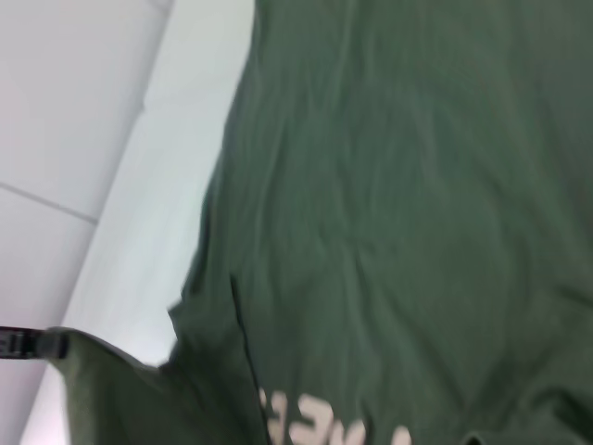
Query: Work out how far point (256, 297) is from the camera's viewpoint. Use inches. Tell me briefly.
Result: The depth is 20.3 in.
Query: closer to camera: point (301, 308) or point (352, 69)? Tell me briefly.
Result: Point (301, 308), it seems.
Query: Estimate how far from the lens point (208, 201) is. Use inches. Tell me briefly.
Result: Somewhere near 26.0 in.
